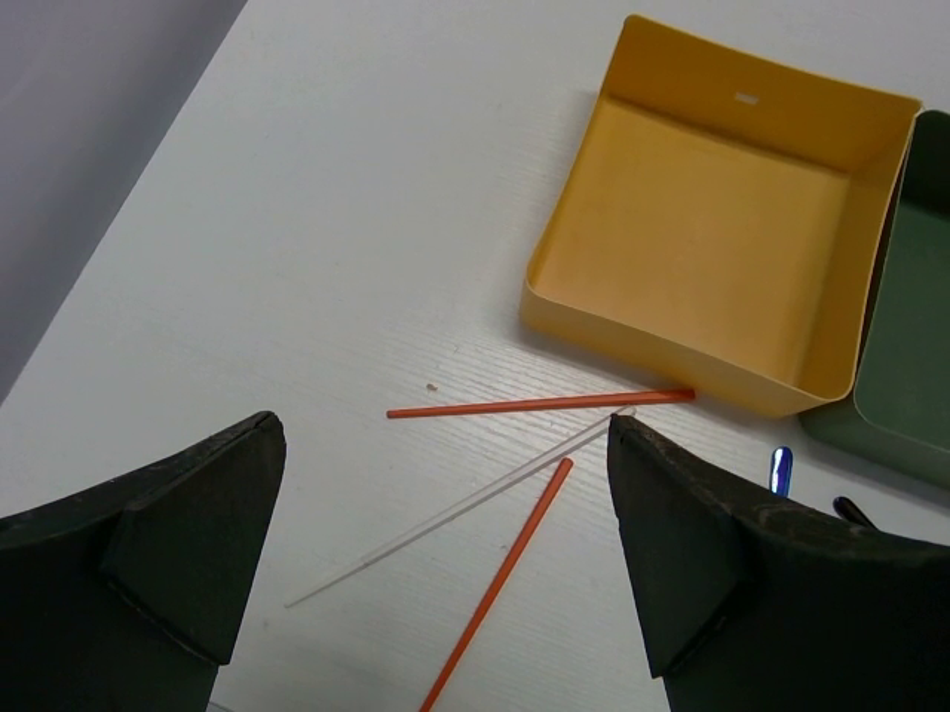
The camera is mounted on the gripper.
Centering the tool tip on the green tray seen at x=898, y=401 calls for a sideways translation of 273 millimeters right.
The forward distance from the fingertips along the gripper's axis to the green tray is 127 millimeters.
